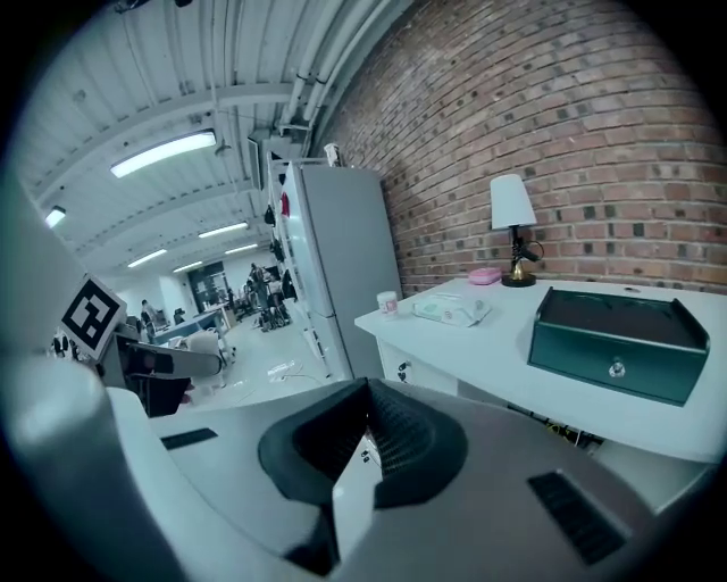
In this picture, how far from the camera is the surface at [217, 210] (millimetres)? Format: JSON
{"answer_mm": 3073}
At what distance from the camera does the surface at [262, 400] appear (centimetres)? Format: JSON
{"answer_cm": 128.7}
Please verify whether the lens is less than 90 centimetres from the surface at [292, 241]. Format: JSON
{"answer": false}
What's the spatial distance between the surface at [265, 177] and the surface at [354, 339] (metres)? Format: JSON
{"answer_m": 3.158}
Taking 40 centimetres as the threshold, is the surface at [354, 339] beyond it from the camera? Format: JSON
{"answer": true}
